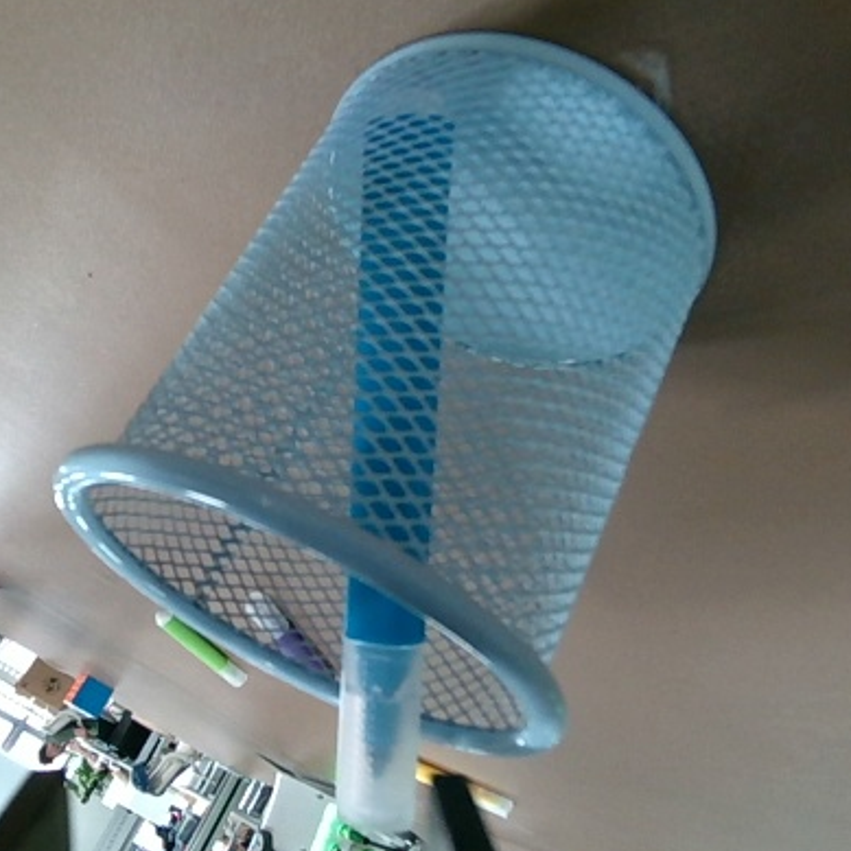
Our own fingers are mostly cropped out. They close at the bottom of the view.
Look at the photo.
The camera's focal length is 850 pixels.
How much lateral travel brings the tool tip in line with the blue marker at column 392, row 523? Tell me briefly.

It comes to 20 mm right.

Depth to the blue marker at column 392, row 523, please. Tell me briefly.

I'd estimate 104 mm.

